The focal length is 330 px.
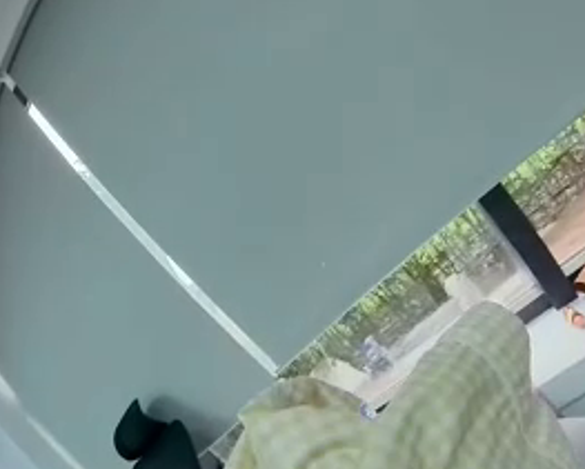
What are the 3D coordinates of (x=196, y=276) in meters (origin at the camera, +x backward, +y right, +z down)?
(-1.109, -0.315, 0.128)

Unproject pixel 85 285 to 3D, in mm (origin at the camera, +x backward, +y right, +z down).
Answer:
(-1322, -860, 161)

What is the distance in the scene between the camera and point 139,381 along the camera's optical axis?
1303 mm

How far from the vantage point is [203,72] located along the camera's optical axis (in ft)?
3.31

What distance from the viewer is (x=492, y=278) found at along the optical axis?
45.94 inches

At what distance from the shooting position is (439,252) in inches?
48.84

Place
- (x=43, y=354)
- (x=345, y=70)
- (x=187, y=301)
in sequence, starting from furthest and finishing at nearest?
(x=43, y=354), (x=187, y=301), (x=345, y=70)

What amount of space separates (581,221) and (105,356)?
193.5 centimetres

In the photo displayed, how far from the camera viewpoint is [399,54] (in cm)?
81.6

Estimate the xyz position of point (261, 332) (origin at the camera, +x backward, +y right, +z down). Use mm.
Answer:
(-1049, -106, 306)

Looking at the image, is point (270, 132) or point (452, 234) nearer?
point (270, 132)

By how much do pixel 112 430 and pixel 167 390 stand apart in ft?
1.96

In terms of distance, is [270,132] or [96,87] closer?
[270,132]

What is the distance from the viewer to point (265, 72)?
3.088 ft

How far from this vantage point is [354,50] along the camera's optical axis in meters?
0.85

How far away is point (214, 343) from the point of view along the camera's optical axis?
1.12 metres

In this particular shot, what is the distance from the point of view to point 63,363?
1.50 meters

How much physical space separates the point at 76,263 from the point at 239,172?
83.8 cm

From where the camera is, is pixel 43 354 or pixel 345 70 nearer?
pixel 345 70

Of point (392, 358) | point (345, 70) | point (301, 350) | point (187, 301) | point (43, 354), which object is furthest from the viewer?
point (43, 354)

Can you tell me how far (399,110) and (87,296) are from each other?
132.6cm

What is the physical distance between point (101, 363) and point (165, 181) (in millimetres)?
900

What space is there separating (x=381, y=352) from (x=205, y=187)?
907 millimetres
